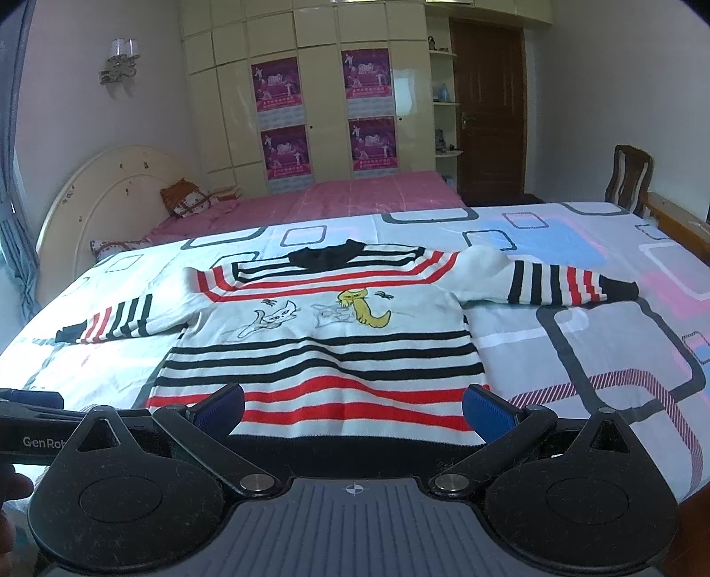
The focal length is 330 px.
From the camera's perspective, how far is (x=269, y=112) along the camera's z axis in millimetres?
2318

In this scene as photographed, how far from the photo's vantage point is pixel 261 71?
6.893 ft

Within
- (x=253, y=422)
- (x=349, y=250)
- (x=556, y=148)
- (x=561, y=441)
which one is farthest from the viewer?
(x=556, y=148)

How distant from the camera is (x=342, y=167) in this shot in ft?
8.639

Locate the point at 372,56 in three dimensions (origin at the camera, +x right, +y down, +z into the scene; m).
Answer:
(0.128, -2.009, 2.098)

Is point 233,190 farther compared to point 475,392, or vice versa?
point 233,190

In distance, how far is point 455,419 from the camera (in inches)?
12.19

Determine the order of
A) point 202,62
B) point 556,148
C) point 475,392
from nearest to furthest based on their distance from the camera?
1. point 475,392
2. point 202,62
3. point 556,148

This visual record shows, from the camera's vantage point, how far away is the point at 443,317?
1.466 ft

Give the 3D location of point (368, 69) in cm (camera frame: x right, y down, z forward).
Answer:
(9.7, -190.7, 216.6)

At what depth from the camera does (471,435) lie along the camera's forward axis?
291 millimetres

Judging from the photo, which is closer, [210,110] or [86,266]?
[86,266]

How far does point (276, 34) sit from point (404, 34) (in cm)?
102.7

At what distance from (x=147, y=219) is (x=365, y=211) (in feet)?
4.341

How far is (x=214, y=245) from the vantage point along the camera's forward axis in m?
0.796

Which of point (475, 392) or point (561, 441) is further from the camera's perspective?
point (475, 392)

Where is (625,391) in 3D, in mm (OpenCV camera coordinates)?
(327, 103, 293)

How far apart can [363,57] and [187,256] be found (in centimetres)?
235.2

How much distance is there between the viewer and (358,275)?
22.73 inches

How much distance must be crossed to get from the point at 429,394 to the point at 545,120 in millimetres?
3487

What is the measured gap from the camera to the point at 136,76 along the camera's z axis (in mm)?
1401

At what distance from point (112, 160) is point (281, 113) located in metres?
1.476

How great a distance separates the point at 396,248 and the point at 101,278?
0.786 metres
